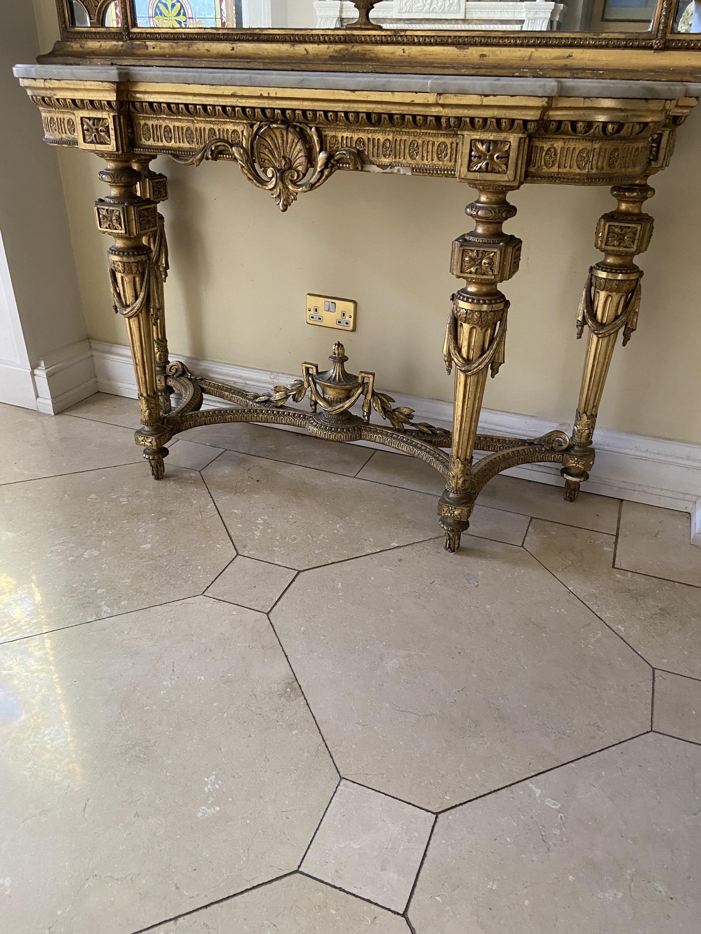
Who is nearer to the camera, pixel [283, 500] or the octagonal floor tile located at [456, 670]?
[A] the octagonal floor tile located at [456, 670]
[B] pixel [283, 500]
A
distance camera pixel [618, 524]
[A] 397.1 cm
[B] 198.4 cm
B
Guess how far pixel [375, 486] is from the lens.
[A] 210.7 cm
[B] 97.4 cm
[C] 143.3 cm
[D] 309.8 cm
A
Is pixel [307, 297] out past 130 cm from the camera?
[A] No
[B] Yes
B
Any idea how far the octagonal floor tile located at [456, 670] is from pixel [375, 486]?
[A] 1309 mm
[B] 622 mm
B
